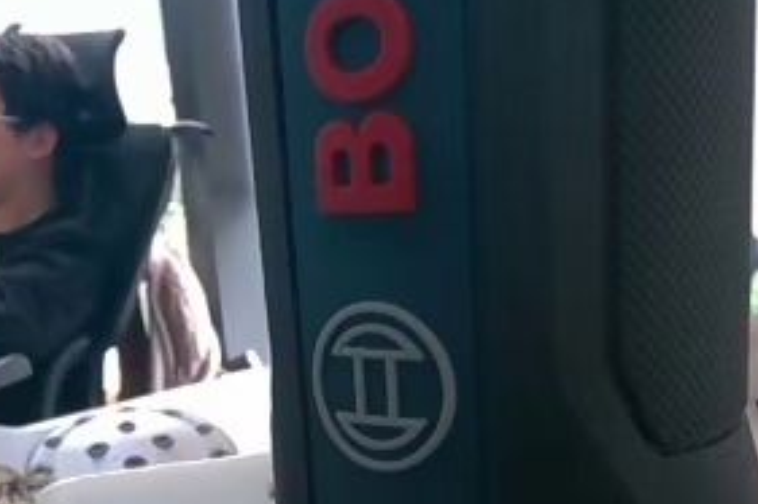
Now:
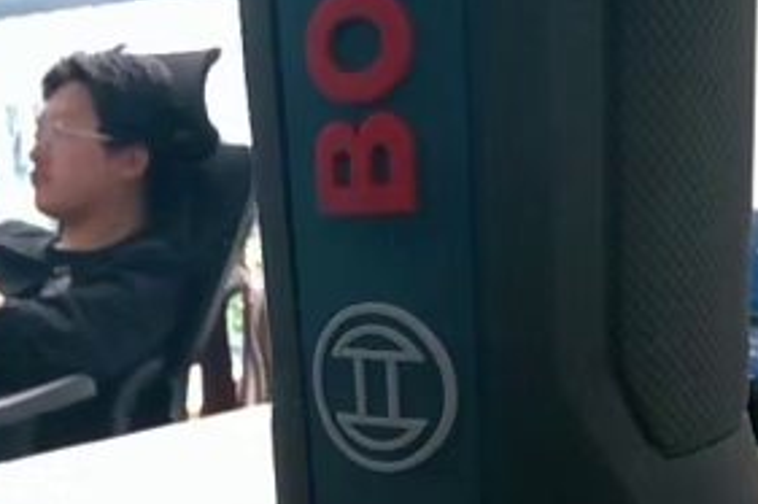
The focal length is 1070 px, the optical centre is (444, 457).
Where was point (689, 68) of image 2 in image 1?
on the gripper
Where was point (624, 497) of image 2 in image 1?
on the gripper
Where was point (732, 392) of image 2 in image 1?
on the gripper
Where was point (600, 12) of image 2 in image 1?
on the gripper
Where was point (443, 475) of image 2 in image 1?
on the gripper
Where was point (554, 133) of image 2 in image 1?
on the gripper
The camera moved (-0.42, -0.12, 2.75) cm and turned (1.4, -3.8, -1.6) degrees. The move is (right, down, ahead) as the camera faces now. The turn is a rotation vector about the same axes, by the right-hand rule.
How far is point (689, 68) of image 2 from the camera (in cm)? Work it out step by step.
Match in image 1: it moves with the camera, so can't triangulate
Depth ≈ 6.5 cm
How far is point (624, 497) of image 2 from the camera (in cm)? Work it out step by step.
Match in image 1: it moves with the camera, so can't triangulate
Depth ≈ 6.8 cm
